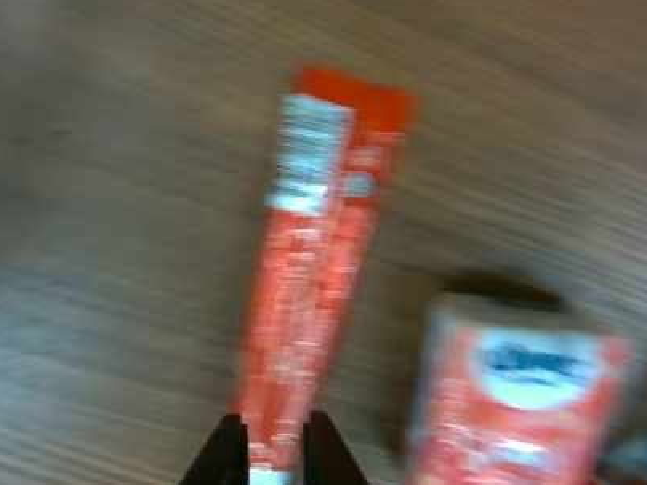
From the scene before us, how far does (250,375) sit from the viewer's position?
0.173 m

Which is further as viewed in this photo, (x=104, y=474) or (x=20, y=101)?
(x=104, y=474)

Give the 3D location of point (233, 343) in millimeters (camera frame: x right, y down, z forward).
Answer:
(-31, 34, 173)

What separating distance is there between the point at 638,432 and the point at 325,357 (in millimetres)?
123

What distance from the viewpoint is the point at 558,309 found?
0.185 meters

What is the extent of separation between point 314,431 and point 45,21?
136mm

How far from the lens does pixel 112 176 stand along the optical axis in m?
0.156

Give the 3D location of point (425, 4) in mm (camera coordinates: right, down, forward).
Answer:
(29, -69, 156)

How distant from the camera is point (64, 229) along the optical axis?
6.19 inches

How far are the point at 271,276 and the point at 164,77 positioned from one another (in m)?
0.068

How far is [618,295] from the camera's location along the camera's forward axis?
18.7 cm

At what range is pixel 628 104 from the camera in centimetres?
17.1

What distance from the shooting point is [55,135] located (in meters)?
0.151

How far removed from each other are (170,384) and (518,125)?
14.2cm

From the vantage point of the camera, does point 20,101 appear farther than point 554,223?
No

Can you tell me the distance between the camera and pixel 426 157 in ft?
0.547

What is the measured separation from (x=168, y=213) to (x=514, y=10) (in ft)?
0.395

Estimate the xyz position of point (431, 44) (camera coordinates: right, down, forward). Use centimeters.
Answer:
(3.2, -5.9, 15.9)

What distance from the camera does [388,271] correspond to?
0.571ft

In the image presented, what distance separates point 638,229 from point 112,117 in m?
0.174
